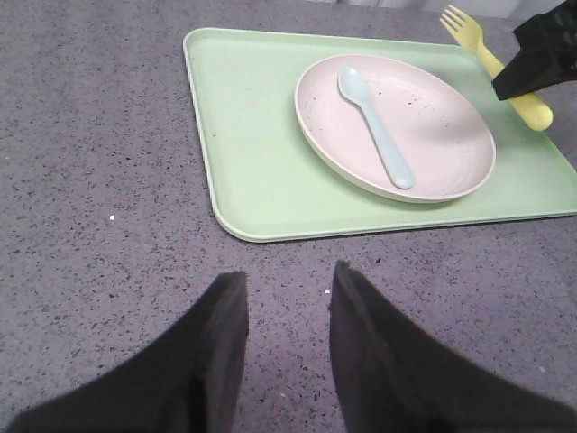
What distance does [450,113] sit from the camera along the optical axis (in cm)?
47.0

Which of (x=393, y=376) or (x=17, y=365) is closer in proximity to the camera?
(x=393, y=376)

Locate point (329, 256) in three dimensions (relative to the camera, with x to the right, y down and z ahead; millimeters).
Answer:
(31, 46, 339)

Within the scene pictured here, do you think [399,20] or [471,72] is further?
[399,20]

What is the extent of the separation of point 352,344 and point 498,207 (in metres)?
0.366

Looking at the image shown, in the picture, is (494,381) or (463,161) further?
(463,161)

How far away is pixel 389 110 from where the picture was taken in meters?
0.467

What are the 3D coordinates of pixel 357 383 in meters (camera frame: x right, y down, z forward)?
(0.014, 0.038, 0.090)

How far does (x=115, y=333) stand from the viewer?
268mm

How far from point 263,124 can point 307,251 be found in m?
0.139

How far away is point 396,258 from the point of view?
0.353m

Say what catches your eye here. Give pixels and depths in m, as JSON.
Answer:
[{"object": "lifted fork", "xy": [481, 53], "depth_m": 0.419}, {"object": "plate", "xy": [442, 134], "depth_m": 0.458}, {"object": "tray", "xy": [253, 153], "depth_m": 0.387}]

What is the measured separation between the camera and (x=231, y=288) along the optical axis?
10.5cm

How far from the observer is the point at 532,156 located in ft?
1.565

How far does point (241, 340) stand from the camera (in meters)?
0.109

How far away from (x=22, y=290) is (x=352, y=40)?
1.400 feet

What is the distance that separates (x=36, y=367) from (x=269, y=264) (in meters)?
0.153

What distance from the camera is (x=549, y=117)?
0.374 meters
